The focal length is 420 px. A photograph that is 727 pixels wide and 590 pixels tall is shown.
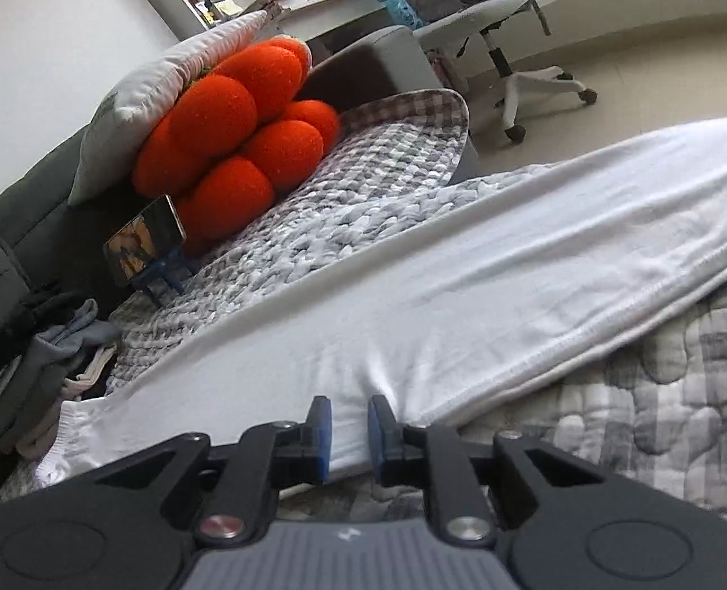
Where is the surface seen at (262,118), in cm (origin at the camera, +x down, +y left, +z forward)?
(-26.4, 14.8, 57.5)

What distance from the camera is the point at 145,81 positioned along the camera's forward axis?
0.50 m

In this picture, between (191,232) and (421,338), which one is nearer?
(421,338)

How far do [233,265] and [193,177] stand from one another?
0.21m

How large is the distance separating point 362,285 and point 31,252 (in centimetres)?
78.7

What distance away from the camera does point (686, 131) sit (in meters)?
0.17

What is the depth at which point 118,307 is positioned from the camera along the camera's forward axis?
0.66 m

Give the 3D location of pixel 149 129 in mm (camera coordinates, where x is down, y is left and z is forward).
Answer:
(-251, 317, 534)

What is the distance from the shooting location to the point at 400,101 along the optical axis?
641mm

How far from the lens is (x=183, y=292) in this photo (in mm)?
531

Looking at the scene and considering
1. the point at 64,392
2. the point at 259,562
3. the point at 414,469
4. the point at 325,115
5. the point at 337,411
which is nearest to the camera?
the point at 259,562

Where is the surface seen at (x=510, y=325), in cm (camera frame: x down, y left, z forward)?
(1.2, -5.8, 15.8)

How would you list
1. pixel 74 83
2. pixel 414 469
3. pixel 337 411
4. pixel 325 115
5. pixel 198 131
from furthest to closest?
pixel 74 83 → pixel 325 115 → pixel 198 131 → pixel 337 411 → pixel 414 469

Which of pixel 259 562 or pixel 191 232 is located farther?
pixel 191 232

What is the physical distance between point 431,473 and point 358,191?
465mm

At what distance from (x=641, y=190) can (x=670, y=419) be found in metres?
0.12

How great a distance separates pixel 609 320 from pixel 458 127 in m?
0.54

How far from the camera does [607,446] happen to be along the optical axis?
99 mm

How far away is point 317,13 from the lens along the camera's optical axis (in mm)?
1156

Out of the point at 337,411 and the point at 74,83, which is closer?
the point at 337,411

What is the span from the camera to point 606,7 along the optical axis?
4.401 feet

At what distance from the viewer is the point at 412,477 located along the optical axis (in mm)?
89

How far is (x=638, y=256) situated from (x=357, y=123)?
0.64m
